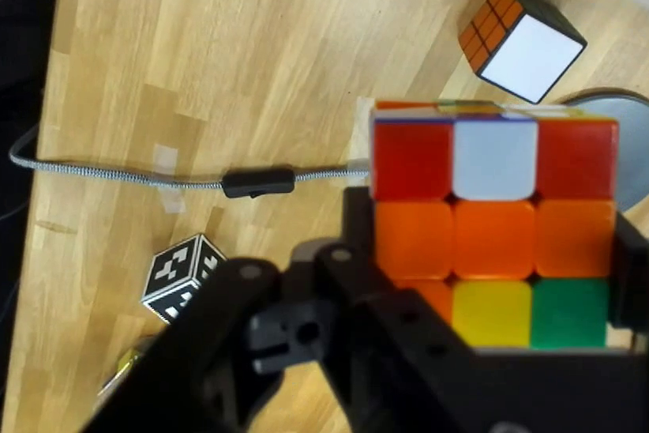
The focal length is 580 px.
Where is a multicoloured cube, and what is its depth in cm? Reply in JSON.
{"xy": [492, 173], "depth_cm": 14.0}
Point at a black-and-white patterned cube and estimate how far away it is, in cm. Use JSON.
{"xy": [183, 265], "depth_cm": 48.4}
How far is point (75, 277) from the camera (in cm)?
53.8
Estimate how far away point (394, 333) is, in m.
0.091
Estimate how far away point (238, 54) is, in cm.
42.9
